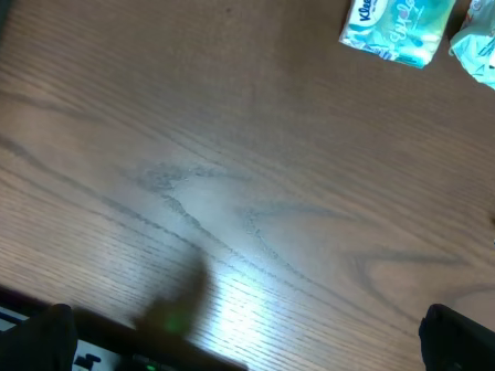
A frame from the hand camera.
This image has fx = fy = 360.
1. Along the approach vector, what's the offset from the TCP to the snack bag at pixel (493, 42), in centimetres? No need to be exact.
21 cm.
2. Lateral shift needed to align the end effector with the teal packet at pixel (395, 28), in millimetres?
Right by 115 mm.
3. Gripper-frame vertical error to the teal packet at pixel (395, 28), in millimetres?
Up by 70 mm.
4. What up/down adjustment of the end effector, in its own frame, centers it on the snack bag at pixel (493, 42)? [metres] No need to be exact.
Up by 0.06 m.
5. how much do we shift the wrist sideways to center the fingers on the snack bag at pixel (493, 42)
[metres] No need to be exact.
Right by 0.18 m.
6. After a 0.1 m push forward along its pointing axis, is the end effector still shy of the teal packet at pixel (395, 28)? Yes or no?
Yes.
